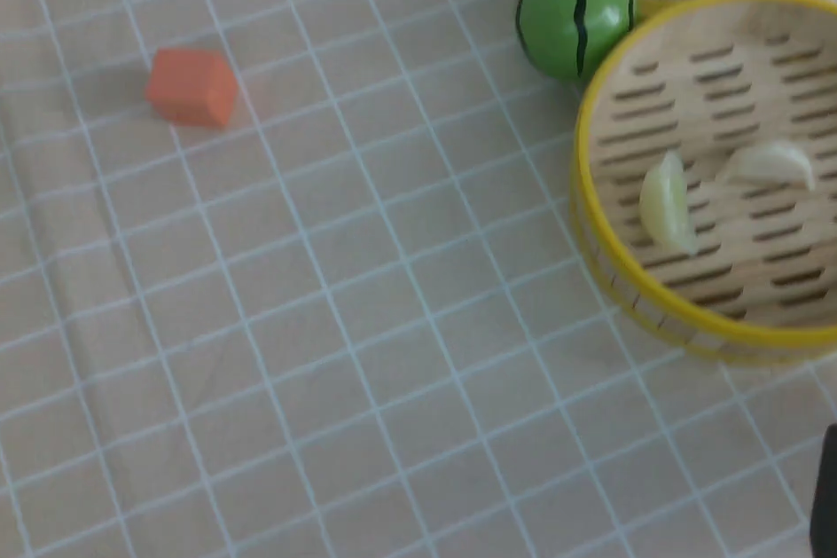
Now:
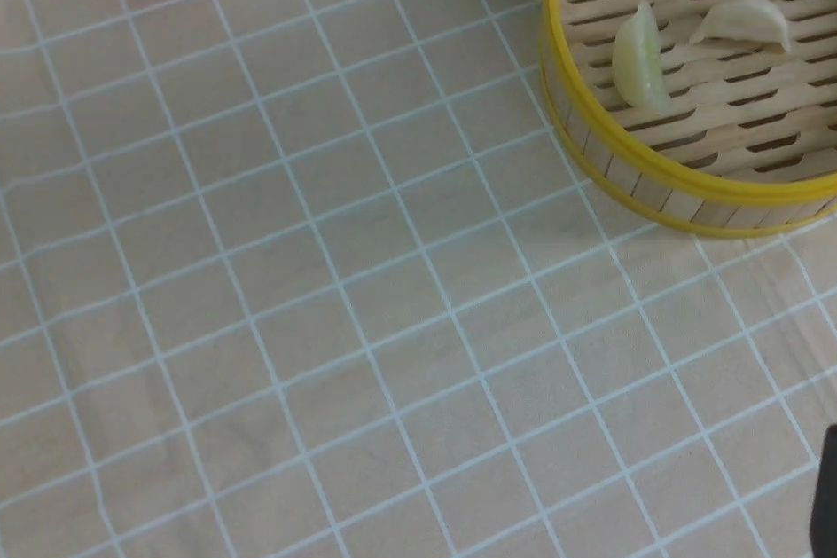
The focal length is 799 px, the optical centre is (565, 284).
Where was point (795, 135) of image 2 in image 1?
[820, 270]
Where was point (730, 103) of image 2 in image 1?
[755, 238]
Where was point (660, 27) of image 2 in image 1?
[687, 166]
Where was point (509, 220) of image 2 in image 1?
[539, 347]
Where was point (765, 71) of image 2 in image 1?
[790, 206]
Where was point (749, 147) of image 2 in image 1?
[775, 281]
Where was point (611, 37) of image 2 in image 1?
[639, 176]
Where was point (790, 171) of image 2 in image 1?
[815, 307]
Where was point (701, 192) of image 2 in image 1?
[724, 334]
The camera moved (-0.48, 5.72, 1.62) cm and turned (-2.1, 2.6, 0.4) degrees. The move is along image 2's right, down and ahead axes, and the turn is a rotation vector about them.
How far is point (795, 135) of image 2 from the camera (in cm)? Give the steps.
Match in image 1: (820, 270)
Lens distortion: small
Corrected for the turn = (820, 270) rotated by (2.1, -2.6, -0.4) degrees = (781, 239)
Shift in y = 239 - 135 = 104 px
Pixels from centre = 239 - 284 = -45 px
Depth = (focal length · move down - pixels from centre · move ahead) / shift = (799 · 5.72 - (-45) · 1.62) / 104 = (4570.28 - (-72.9)) / 104 = 4643.18 / 104 = 44.6 cm
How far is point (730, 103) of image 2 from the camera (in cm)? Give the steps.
Match in image 1: (755, 238)
Lens distortion: small
Corrected for the turn = (755, 238) rotated by (2.1, -2.6, -0.4) degrees = (717, 208)
Shift in y = 208 - 103 = 105 px
Pixels from centre = 208 - 284 = -76 px
Depth = (focal length · move down - pixels from centre · move ahead) / shift = (799 · 5.72 - (-76) · 1.62) / 105 = (4570.28 - (-123.12)) / 105 = 4693.4 / 105 = 44.7 cm
